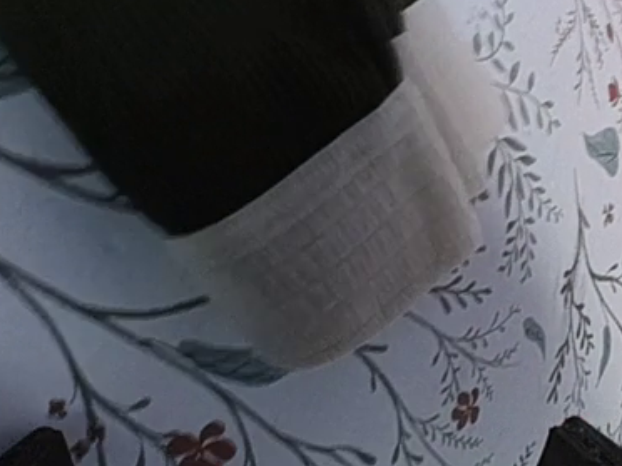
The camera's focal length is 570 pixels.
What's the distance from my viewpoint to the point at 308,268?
approx. 0.094 m
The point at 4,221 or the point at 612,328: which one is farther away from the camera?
the point at 612,328
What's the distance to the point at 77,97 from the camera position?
approx. 0.080 m
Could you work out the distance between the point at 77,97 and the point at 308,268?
approx. 0.046 m
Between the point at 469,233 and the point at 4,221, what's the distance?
approx. 0.085 m
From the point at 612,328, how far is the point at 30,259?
approx. 0.228 m
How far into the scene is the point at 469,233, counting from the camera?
approx. 0.107 m
